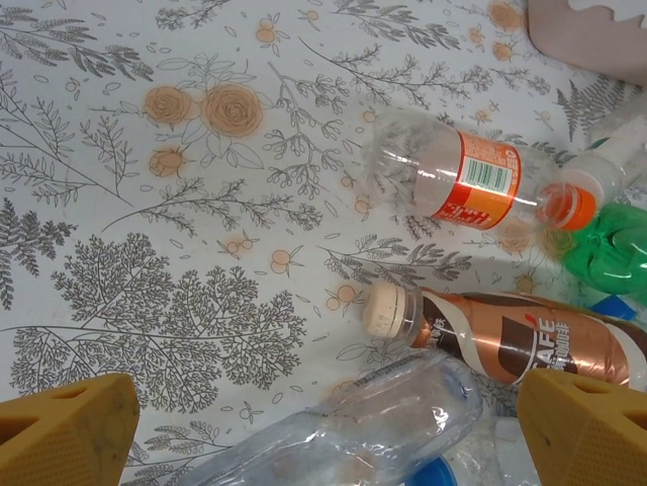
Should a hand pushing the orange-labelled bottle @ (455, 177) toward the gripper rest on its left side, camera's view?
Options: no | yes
no

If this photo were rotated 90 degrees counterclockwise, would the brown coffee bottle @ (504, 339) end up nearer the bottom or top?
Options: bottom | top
top

